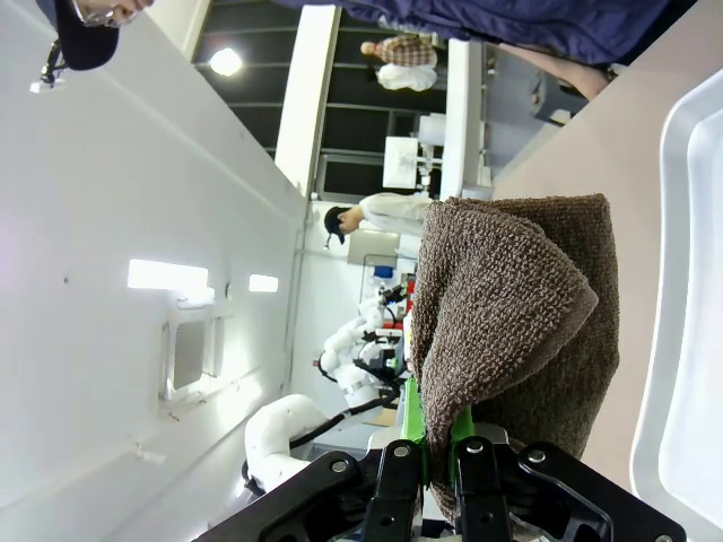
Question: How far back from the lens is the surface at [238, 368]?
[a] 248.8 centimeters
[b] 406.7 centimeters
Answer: b

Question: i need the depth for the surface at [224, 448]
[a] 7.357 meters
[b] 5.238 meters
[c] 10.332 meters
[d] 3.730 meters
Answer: d

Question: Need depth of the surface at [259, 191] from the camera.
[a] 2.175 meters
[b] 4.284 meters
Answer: b

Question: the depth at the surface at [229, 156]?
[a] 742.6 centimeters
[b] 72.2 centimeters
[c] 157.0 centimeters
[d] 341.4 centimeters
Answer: d

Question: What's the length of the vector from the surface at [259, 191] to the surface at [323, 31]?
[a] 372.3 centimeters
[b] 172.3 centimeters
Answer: a

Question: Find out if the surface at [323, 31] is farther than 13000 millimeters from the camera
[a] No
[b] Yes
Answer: a

